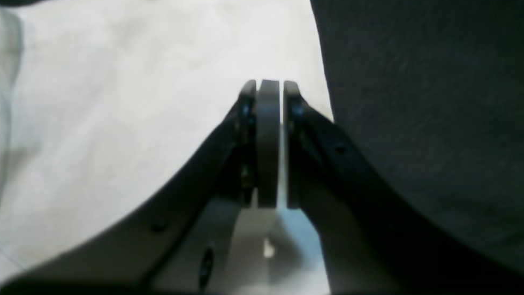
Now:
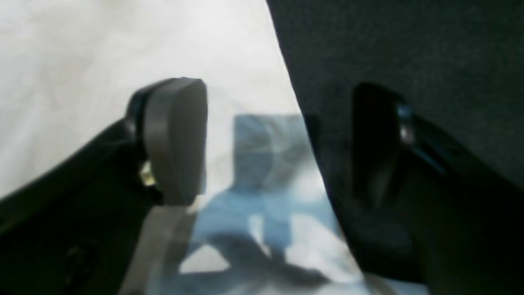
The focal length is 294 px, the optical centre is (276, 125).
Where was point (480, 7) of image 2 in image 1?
[511, 53]
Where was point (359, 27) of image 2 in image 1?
[396, 60]
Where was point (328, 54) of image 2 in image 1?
[365, 82]
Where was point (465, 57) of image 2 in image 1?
[493, 97]
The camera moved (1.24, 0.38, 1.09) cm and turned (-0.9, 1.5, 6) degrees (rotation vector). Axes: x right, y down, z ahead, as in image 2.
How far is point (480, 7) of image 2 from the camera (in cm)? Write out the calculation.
Match in image 1: (511, 53)
Lens distortion: small
Corrected for the turn = (511, 53) rotated by (0.9, -1.5, -6) degrees = (491, 26)
Disparity in y = 26 - 7 = 19 px
Pixels from centre = 26 - 125 = -99 px
Depth = (focal length * move down - pixels from centre * move ahead) / disparity = (294 * 0.38 - (-99) * 1.09) / 19 = (111.72 - (-107.91)) / 19 = 219.63 / 19 = 11.6 cm
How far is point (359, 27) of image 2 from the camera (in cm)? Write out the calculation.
Match in image 1: (396, 60)
Lens distortion: small
Corrected for the turn = (396, 60) rotated by (0.9, -1.5, -6) degrees = (380, 44)
Disparity in x = 380 - 359 = 21 px
Pixels from centre = 380 - 276 = 104 px
Depth = (focal length * move right - pixels from centre * move ahead) / disparity = (294 * 1.24 - 104 * 1.09) / 21 = (364.56 - 113.36) / 21 = 251.2 / 21 = 12.0 cm
